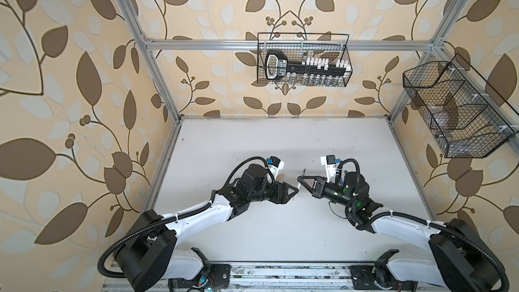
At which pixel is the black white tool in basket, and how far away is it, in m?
(277, 65), 0.846 m
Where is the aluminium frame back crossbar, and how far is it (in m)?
(146, 44), 0.923 m
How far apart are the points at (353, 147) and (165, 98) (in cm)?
96.7
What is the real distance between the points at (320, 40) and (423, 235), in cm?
77.2
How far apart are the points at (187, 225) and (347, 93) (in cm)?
96.1
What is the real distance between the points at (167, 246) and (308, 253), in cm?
54.5
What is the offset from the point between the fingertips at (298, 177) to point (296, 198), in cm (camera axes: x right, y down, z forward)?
-0.7, 7.5, -0.4
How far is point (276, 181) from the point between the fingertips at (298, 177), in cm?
9.9
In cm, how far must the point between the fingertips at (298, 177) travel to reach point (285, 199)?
10.9
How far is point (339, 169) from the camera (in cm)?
74.7
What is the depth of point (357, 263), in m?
0.784
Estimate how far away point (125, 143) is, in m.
0.855
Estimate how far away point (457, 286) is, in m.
0.436
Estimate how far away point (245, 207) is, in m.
0.633
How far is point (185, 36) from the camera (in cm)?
93.2
